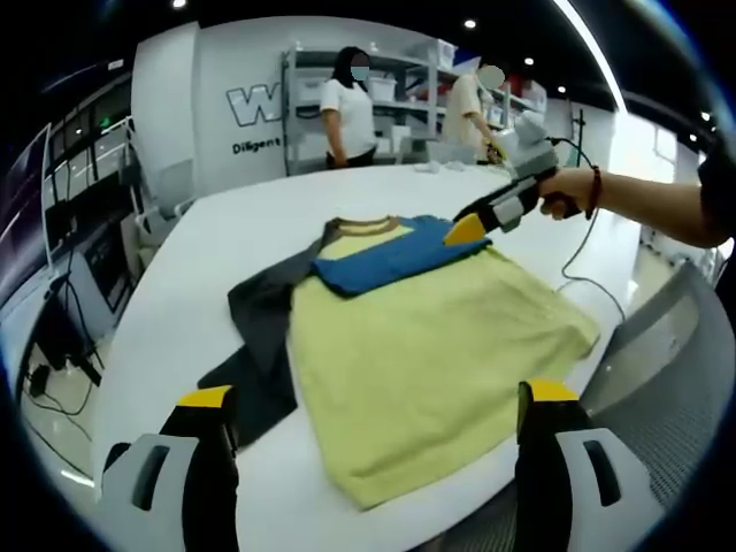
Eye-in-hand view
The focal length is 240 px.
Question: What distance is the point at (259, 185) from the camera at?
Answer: It's 0.90 meters away.

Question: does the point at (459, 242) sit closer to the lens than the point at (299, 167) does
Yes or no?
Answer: Yes.

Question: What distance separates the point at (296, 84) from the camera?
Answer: About 1.56 meters from the camera.

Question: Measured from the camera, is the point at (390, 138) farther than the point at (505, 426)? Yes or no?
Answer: Yes.

